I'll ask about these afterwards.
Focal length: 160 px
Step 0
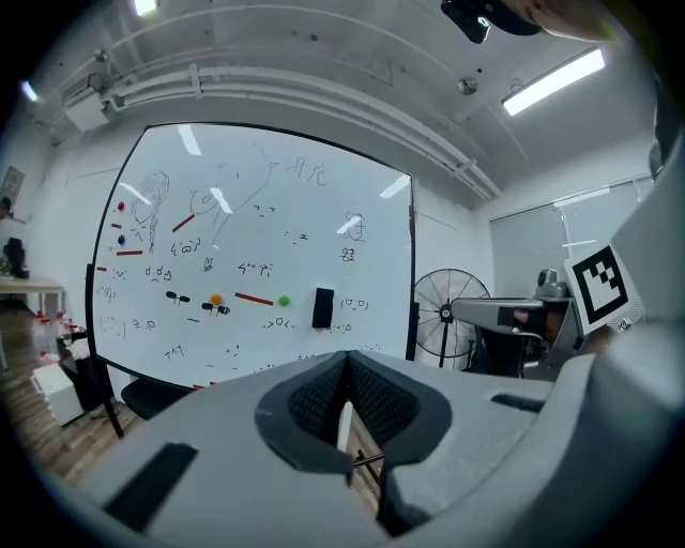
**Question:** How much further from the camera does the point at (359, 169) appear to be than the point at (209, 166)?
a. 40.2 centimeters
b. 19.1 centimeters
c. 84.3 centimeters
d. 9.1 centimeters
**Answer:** b

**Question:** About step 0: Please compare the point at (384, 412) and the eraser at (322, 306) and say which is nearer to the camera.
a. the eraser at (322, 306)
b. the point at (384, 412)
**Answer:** b

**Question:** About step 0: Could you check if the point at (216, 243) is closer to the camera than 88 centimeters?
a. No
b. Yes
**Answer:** b

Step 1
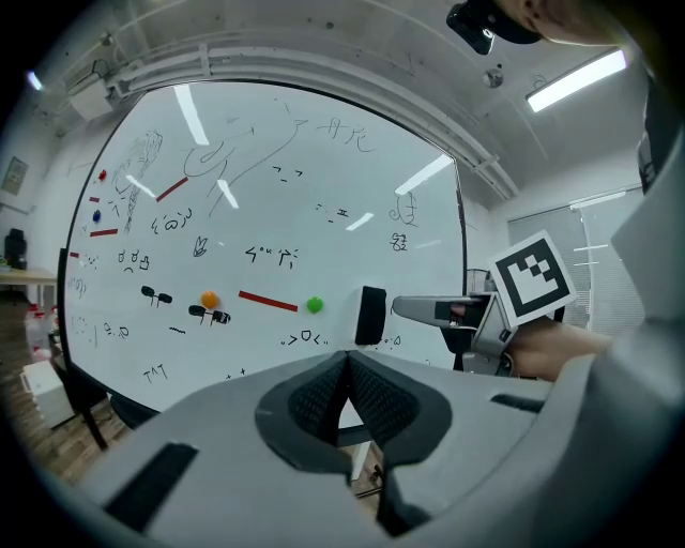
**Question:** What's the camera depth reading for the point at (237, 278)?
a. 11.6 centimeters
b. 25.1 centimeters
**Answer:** b

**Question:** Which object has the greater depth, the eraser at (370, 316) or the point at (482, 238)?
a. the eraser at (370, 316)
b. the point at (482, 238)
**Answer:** b

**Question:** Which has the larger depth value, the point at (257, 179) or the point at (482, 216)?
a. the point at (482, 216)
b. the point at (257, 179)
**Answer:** a

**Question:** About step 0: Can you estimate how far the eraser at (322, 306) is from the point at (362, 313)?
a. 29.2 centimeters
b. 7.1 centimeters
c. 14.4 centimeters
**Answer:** c

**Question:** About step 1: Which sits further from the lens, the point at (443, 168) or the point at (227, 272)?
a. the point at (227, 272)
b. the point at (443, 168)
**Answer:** b

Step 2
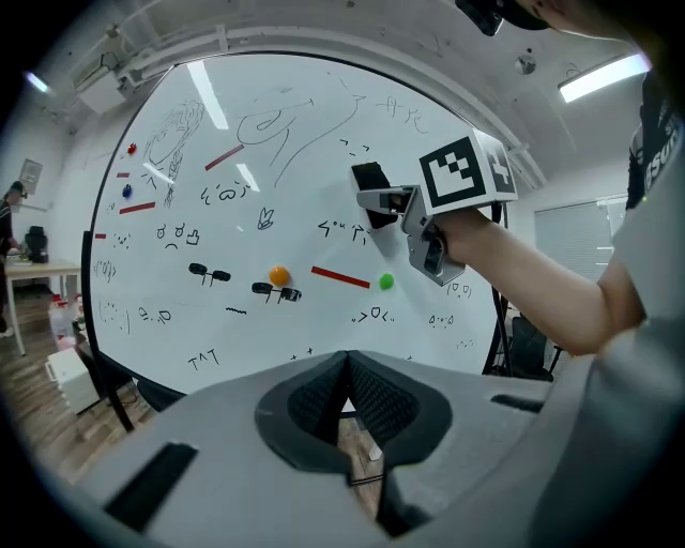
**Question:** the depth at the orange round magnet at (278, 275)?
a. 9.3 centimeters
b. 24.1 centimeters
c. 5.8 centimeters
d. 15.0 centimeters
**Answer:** b

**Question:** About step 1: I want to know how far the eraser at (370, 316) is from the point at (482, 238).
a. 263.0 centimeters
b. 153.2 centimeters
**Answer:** a

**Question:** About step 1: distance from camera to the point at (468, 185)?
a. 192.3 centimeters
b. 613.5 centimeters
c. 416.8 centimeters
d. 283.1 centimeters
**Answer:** a

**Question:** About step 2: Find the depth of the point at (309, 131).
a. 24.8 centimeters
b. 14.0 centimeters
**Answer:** a

